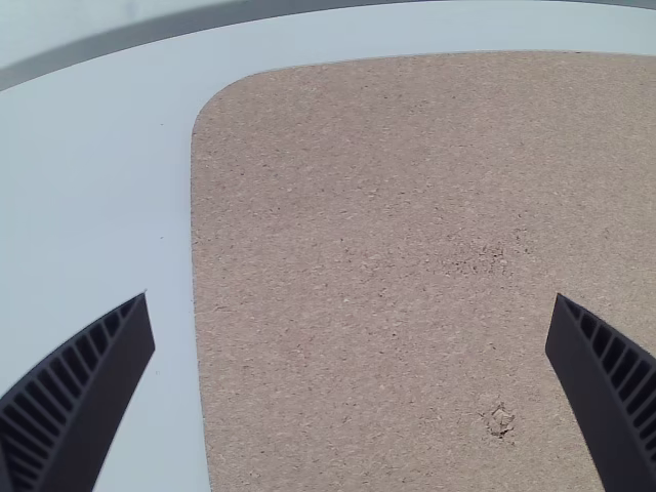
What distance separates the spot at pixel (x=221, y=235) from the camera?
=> 247 millimeters
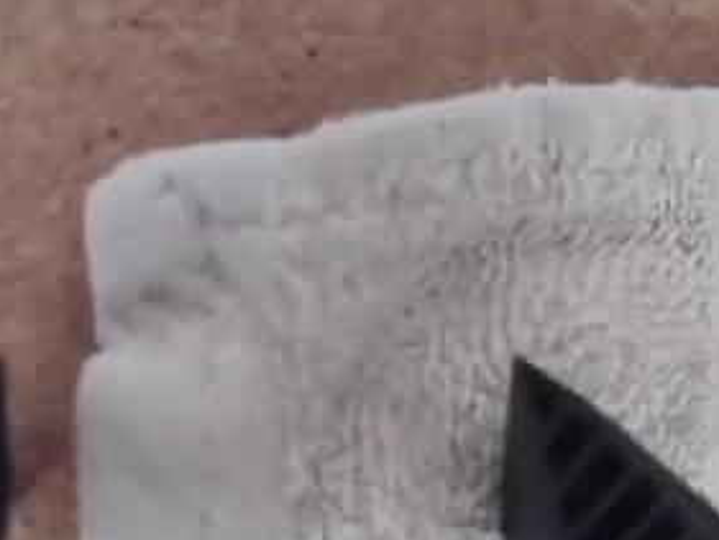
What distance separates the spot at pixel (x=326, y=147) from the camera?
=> 123 millimeters
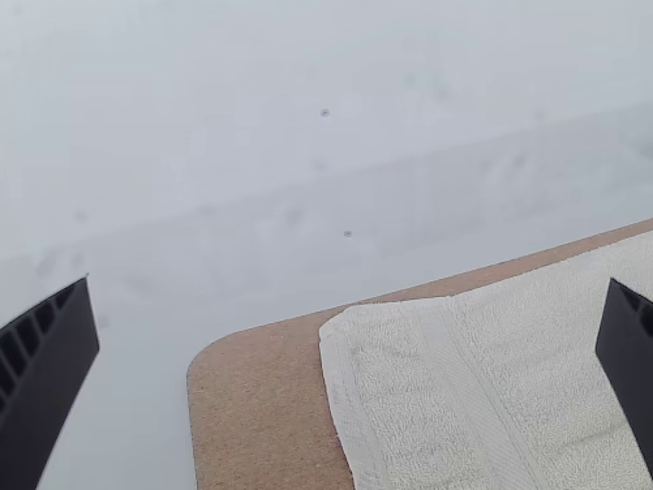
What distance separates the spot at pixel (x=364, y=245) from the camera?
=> 816 millimeters
